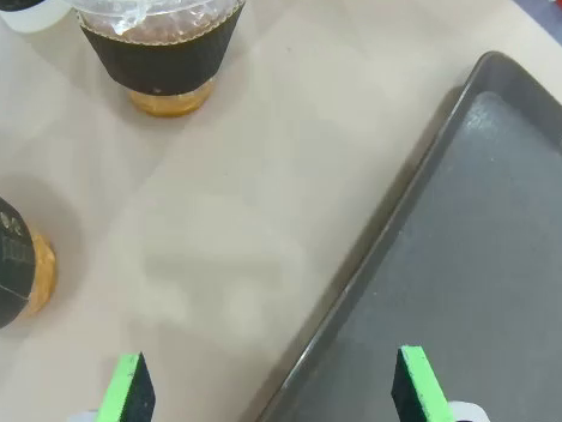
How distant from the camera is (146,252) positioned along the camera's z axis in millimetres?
242

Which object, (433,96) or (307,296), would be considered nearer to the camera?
(307,296)

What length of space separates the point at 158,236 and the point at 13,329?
108 mm

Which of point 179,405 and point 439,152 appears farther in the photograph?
point 439,152

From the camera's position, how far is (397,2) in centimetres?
30.6

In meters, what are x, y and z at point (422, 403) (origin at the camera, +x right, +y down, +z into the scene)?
(0.035, 0.049, 0.098)

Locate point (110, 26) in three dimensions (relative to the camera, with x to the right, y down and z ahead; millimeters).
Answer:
(-66, -70, 147)

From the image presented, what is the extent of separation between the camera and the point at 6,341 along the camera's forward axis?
216mm

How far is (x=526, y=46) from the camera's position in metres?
0.33

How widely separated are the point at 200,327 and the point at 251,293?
35 mm

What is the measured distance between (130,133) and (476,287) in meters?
0.24

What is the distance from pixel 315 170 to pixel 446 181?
9.1 centimetres

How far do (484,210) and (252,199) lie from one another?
161 millimetres

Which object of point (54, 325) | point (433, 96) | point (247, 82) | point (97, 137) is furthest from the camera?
point (433, 96)

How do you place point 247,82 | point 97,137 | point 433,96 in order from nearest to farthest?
1. point 97,137
2. point 247,82
3. point 433,96

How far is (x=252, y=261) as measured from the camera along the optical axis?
9.87 inches

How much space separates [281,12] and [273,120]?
3.36 inches

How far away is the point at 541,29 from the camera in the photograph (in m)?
0.34

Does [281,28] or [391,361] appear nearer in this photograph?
[391,361]

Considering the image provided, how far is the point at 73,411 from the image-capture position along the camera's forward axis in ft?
0.71

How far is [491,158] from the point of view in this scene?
29.0 centimetres

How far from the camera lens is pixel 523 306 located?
273mm

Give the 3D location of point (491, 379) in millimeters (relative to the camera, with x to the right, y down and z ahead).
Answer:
(144, 117, 259)
